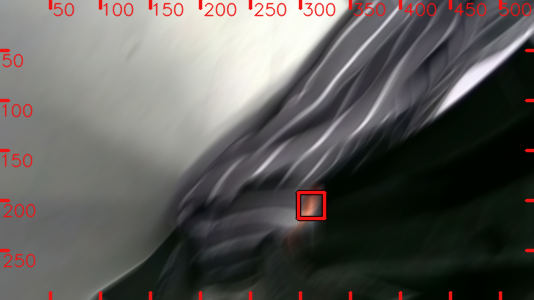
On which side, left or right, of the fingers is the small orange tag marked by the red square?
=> right
